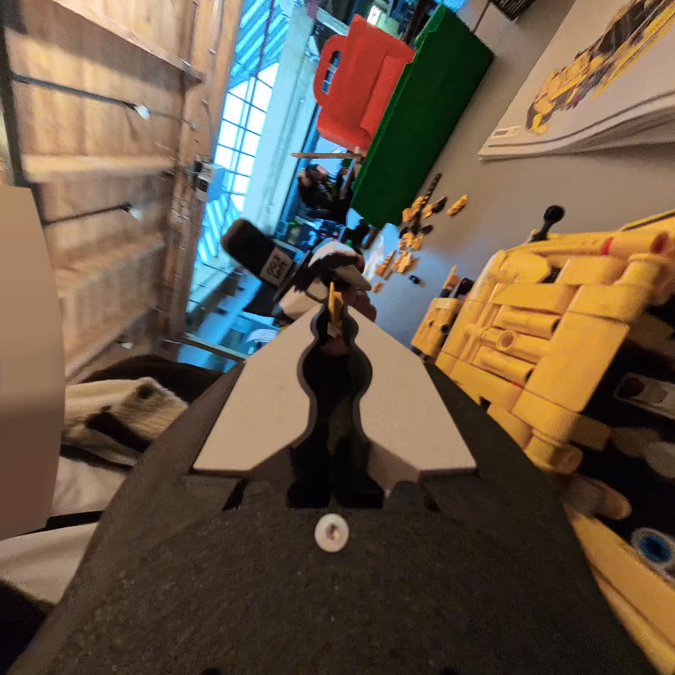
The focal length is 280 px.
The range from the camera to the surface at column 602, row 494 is 0.07 m.
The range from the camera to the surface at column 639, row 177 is 0.14 m.
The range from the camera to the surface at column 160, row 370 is 0.42 m.
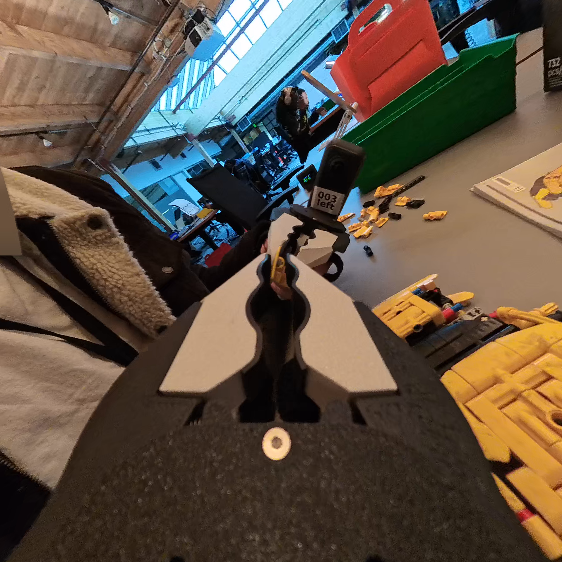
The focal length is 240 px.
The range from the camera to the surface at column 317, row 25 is 4.99 m.
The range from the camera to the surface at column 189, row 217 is 4.12 m.
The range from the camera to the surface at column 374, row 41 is 0.75 m.
